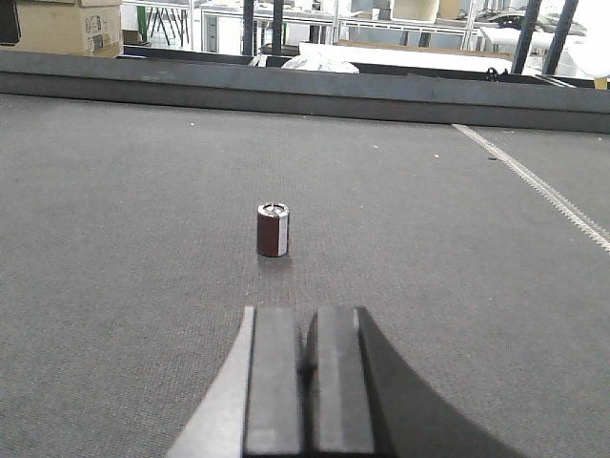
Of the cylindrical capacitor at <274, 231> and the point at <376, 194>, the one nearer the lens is the cylindrical capacitor at <274, 231>.
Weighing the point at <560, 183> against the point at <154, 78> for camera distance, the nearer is the point at <560, 183>.
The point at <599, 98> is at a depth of 90.2 cm.
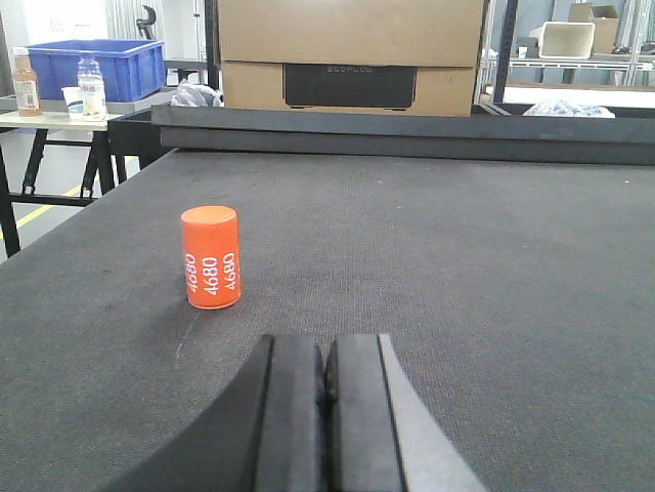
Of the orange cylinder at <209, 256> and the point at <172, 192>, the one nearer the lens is the orange cylinder at <209, 256>.
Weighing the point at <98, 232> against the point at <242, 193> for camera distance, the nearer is the point at <98, 232>.
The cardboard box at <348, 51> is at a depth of 90.7 cm.
